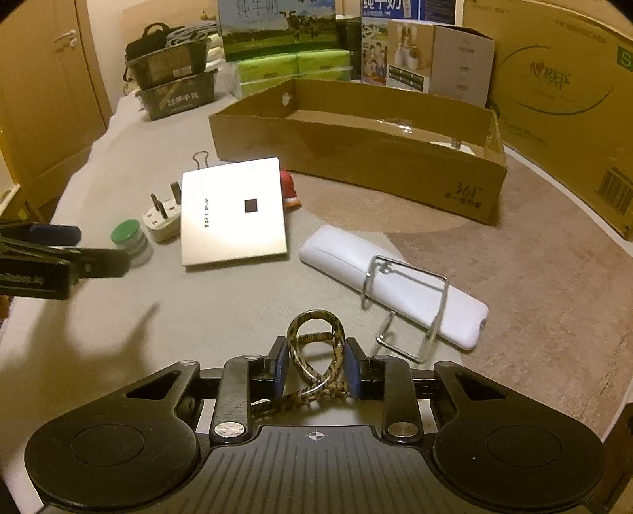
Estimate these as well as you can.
distance camera point (311, 438)
About 5.6 centimetres.
farther from camera: point (347, 295) than point (218, 148)? Return a boolean.
false
How far from the camera would you say point (145, 374) is?
17.0 centimetres from the camera.
Depth to point (516, 63), please.
28.9 centimetres or so.
How far is it from point (218, 148) over to point (516, 63)?
That's roughly 46.8 centimetres.
What is the distance between the camera and point (271, 196)?
Roughly 23.4 centimetres from the viewpoint.
What distance separates point (452, 240) from the camera?
Close to 24.1 centimetres.
